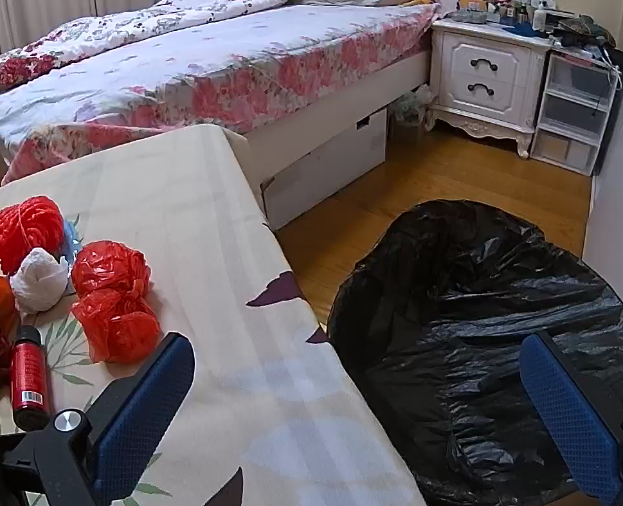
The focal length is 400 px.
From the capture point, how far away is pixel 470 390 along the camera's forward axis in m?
0.332

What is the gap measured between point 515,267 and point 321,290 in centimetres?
78.8

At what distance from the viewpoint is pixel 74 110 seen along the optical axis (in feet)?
2.016

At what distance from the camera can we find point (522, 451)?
0.932 ft

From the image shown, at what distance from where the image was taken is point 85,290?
0.202 m

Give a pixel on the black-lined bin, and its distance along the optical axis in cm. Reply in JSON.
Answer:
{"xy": [492, 345], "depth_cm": 33.7}

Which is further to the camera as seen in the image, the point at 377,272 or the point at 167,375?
the point at 377,272

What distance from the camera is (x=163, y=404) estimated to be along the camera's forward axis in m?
0.094

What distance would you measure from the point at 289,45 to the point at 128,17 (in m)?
1.298

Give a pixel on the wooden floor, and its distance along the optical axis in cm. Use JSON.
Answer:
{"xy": [357, 197], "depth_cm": 142.7}

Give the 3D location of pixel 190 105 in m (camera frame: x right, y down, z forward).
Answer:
(-0.265, -0.309, 0.780)

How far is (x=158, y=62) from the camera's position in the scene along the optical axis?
0.851m

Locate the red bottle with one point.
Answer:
[30, 377]

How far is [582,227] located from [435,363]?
1240 mm

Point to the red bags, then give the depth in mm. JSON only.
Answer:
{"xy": [116, 300], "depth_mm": 202}

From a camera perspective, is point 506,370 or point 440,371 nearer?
point 506,370

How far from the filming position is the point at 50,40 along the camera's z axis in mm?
1431

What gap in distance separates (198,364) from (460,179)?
1478 millimetres

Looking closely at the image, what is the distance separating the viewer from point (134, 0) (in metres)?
2.473

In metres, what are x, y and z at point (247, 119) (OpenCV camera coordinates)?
(-0.162, -0.325, 0.931)

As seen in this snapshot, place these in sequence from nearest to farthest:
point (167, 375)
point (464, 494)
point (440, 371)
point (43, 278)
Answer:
point (167, 375) < point (464, 494) < point (43, 278) < point (440, 371)
